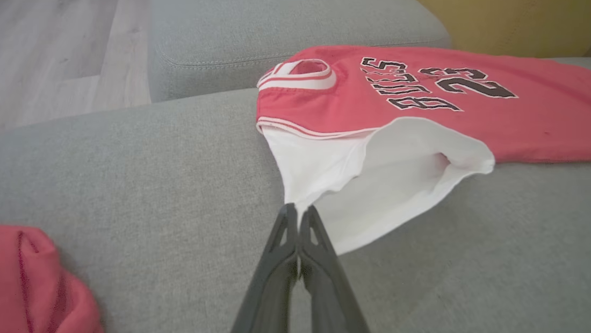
**I'd like to know which is nearer the camera: the point at (376, 86) or the point at (411, 43).**
point at (376, 86)

**I'd like to know which is nearer the camera: the point at (393, 330) or the point at (497, 196).**
point at (393, 330)

**I'd like to know which is nearer the camera: the point at (488, 331) or the point at (326, 252).**
point at (326, 252)

